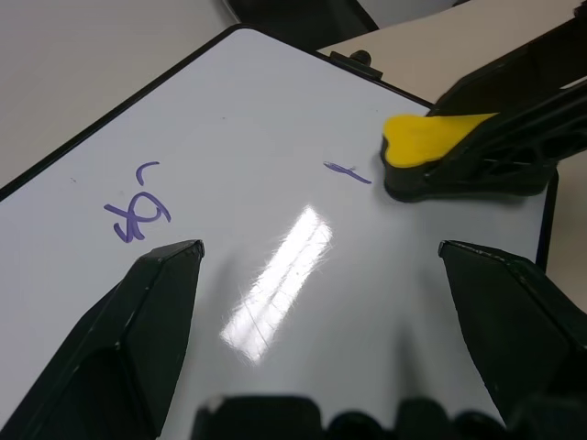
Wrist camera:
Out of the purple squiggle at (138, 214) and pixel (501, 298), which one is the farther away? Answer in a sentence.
In this photo, of the purple squiggle at (138, 214) and pixel (501, 298), the more distant one is the purple squiggle at (138, 214).
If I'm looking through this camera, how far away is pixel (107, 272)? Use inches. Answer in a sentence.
Pixel (107, 272) has a depth from the camera of 4.9 in.
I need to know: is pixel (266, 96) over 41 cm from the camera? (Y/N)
N.
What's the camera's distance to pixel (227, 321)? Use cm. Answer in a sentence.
The range from the camera to pixel (227, 321) is 12.0 cm.
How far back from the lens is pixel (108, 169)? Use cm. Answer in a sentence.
The camera is separated from pixel (108, 169) by 14.8 cm.
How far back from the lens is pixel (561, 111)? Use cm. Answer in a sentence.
From the lens, pixel (561, 111) is about 11.1 cm away.
